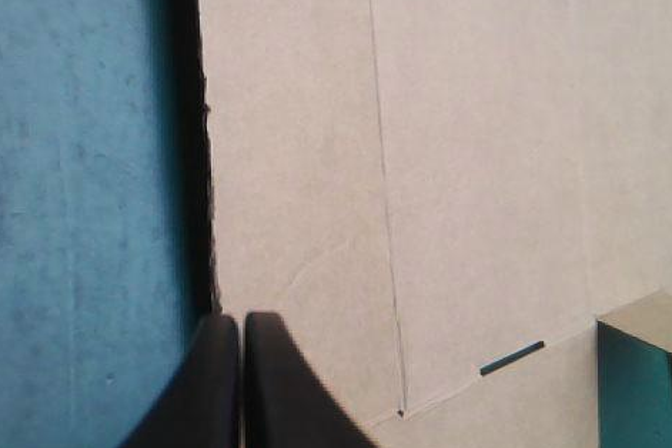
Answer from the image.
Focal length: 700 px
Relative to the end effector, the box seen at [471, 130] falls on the right.
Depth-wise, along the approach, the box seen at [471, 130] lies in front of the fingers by 213 mm.
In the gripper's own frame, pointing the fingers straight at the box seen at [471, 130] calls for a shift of 109 mm to the right and 23 mm down.
